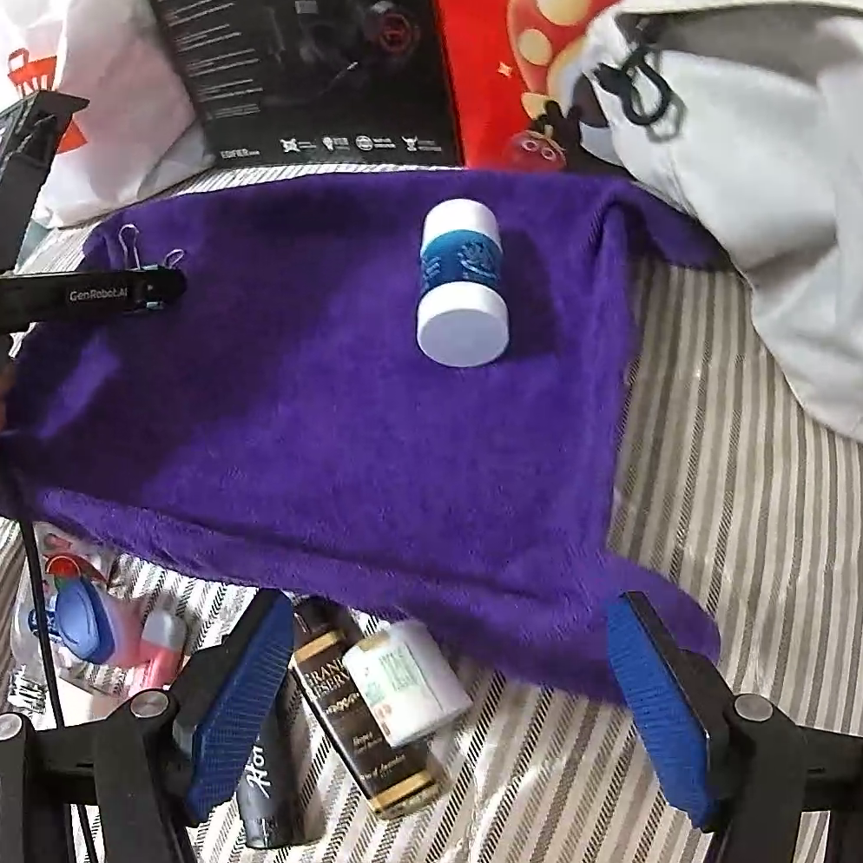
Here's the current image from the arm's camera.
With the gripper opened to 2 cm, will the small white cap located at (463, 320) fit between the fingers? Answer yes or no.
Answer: no
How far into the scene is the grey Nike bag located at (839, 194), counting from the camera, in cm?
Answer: 12.0 cm
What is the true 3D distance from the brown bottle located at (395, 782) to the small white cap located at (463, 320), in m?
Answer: 0.163 m
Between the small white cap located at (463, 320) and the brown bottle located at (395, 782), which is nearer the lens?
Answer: the brown bottle
